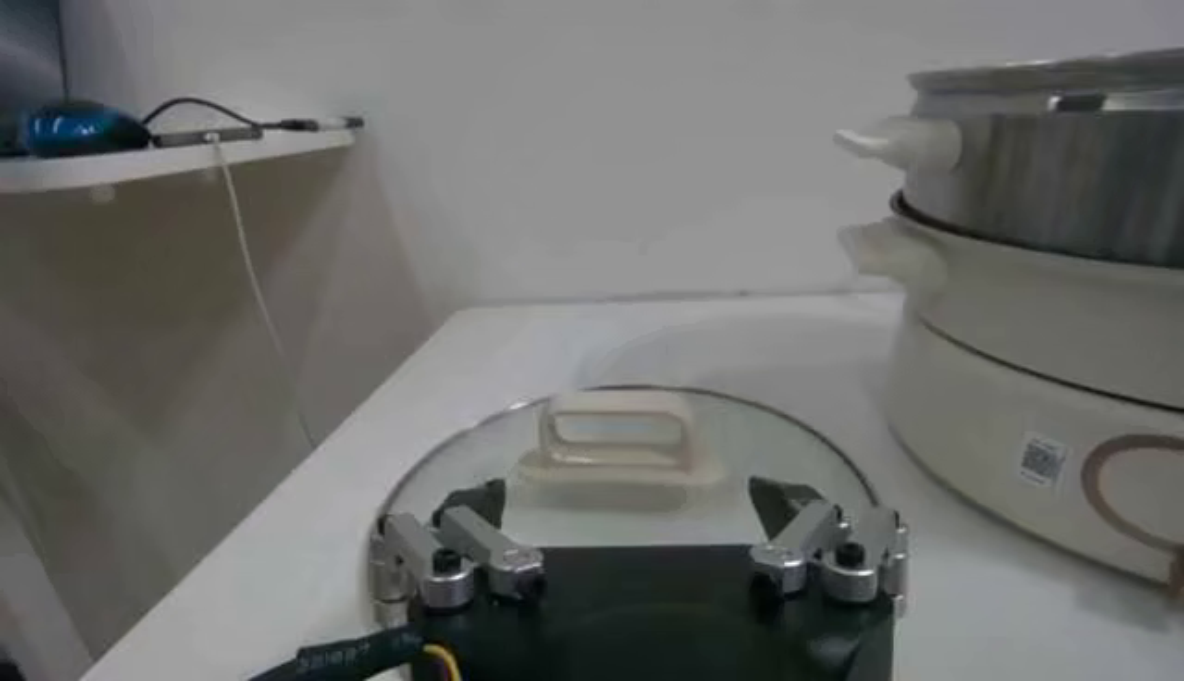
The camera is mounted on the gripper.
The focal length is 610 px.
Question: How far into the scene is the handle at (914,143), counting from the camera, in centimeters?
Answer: 29.8 centimeters

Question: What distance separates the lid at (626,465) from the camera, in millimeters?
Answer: 340 millimeters

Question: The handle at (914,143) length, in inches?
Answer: 2.3 inches

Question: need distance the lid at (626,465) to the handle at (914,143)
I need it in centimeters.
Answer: 22.2 centimeters

